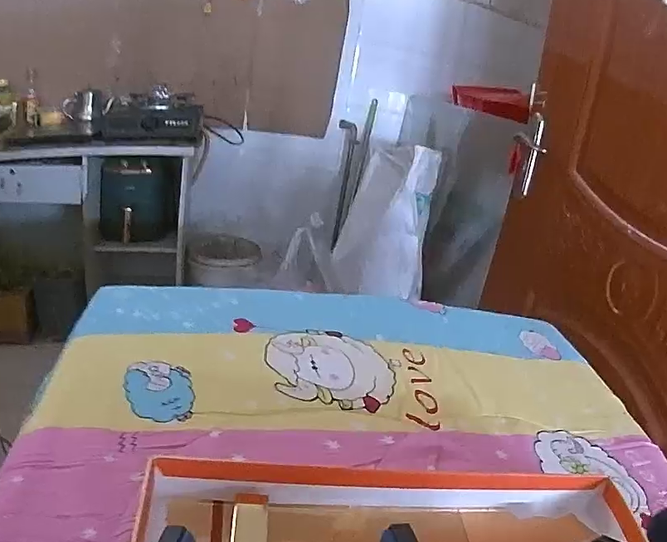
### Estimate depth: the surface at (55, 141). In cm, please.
144.2

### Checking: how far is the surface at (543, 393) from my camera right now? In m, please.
0.451

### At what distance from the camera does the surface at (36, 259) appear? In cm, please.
173.6

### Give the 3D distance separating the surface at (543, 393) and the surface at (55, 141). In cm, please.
156.6

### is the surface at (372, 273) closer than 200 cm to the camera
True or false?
true

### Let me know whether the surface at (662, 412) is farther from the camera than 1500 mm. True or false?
false

